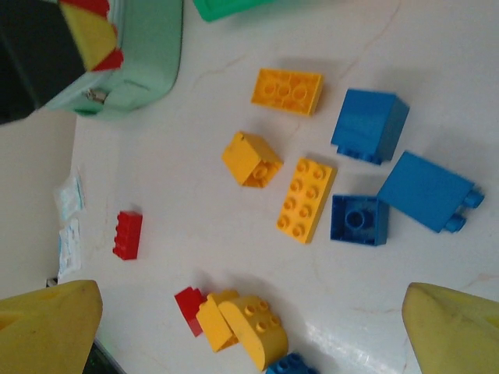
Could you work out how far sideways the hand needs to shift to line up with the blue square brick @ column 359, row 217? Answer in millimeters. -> right: 74mm
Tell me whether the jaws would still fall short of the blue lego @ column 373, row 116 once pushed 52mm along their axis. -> yes
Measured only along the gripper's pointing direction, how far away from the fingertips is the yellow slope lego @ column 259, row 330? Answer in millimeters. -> approx. 96mm
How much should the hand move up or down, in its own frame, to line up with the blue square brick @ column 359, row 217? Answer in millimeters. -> down: 40mm
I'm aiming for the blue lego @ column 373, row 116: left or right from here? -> right
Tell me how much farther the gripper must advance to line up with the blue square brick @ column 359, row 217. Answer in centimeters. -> approx. 10.9cm
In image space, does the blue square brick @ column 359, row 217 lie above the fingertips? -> yes
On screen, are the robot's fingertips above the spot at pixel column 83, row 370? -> yes
